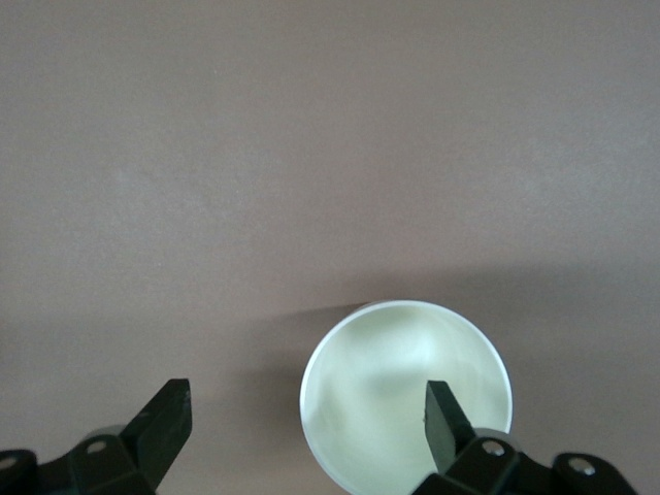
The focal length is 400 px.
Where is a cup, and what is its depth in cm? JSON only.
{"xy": [369, 368], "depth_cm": 22.7}
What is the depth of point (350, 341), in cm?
22.6
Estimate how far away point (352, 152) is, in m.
0.23
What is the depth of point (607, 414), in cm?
22.9
